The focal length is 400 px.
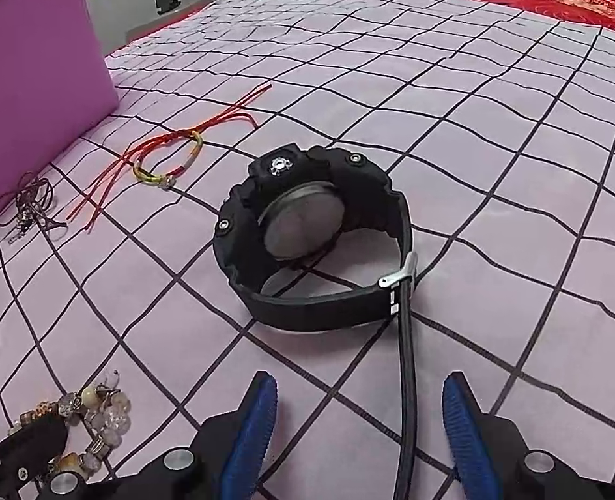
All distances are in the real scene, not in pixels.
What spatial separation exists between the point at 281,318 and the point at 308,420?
0.04 meters

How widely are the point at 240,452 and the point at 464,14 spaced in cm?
44.6

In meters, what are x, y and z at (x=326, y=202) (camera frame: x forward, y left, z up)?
(0.139, -0.006, 0.017)

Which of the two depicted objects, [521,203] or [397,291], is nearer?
[397,291]

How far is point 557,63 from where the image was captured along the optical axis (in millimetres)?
254

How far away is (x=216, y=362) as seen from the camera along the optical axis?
0.14 m

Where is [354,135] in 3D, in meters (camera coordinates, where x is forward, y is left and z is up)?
(0.219, -0.025, 0.065)

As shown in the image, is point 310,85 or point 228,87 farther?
point 228,87

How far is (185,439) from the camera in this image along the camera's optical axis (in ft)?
0.41

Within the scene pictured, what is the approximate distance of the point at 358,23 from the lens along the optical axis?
36.4 cm

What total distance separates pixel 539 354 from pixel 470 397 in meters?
0.04

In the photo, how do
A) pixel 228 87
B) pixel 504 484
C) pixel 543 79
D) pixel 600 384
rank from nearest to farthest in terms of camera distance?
pixel 504 484, pixel 600 384, pixel 543 79, pixel 228 87

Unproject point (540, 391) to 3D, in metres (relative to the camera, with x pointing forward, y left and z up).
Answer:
(0.104, -0.072, -0.043)

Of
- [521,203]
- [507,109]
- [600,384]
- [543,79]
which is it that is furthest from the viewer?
[543,79]

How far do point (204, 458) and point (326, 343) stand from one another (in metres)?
0.07

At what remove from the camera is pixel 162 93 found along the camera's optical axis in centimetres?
33.7

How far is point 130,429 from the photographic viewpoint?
0.13 metres

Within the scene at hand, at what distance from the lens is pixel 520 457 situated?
0.07 meters

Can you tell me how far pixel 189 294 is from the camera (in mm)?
170

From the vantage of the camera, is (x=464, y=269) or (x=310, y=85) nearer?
(x=464, y=269)

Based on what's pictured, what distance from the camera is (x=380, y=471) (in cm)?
10.3

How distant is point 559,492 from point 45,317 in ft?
0.76

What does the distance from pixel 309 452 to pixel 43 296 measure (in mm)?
178
